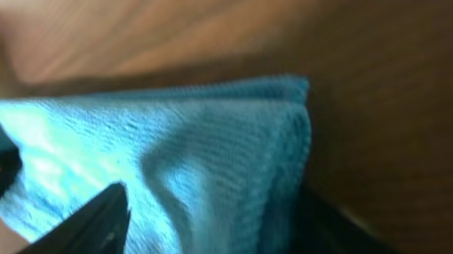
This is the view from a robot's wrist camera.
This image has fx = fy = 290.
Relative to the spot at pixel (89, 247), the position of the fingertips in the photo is higher.
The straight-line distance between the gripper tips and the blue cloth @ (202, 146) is 18 mm.
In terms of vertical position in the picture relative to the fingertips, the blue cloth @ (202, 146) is further up.
